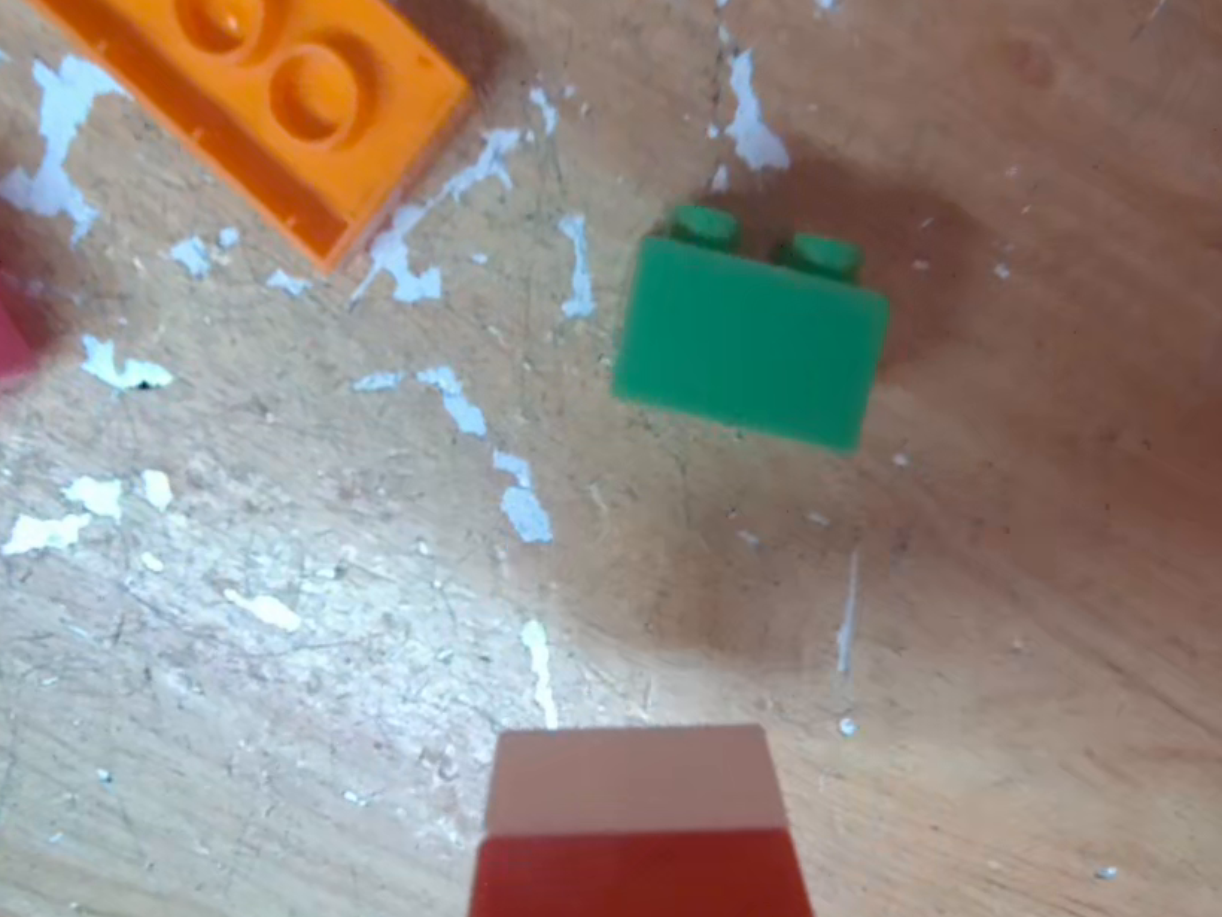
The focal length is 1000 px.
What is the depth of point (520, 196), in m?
0.153
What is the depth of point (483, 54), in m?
0.149
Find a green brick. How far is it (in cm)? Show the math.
Location: (748, 339)
Edge pixels: (630, 294), (879, 355)
Span in the image = √((879 − 630)² + (355 − 294)²) = 256 px
True span ≈ 3.2 cm
Distance = focal length × true span / span in the image = 1000 × 3.2 / 256 = 12.5 cm
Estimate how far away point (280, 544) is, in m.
0.162
